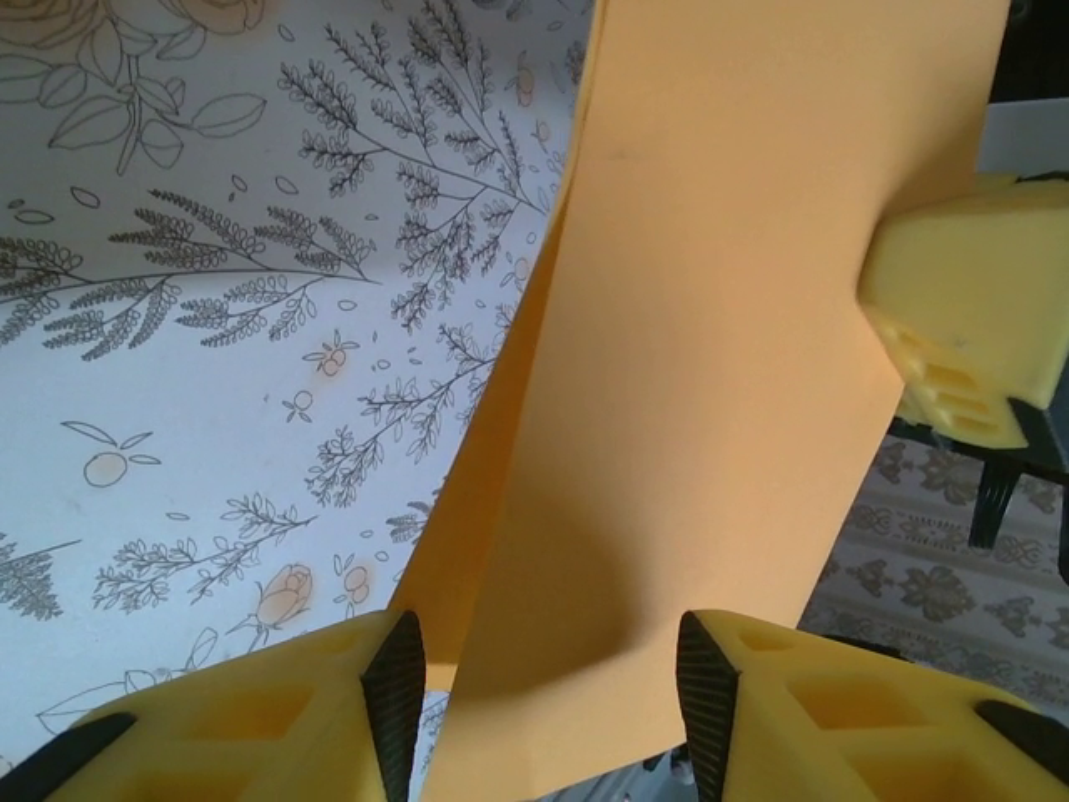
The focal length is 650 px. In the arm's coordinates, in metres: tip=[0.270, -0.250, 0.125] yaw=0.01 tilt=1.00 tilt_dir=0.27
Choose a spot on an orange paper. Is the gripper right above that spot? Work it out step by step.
Orange paper: pixel (735, 333)
Where the gripper would land: (552, 640)
Gap right in the image ≈ 0.023 m
Gap up in the image ≈ 0.043 m
Image right, in the arm's axes = (cos(yaw), sin(yaw)) = (cos(0.01), sin(0.01)) = (1.000, 0.010)
Image up, in the arm's axes = (-sin(yaw), cos(yaw)) = (-0.010, 1.000)
Move = gap right * image right + gap up * image up = 0.023 * (1.000, 0.010) + 0.043 * (-0.010, 1.000) = (0.023, 0.043) m
Goal = tip + move = (0.270, -0.250) + (0.023, 0.043) = (0.293, -0.207) m
Distance to move = sqrt(0.023^2 + 0.043^2) = 0.049 m
Lined up (within 0.02 m)? 0.049 >= 0.02, so no
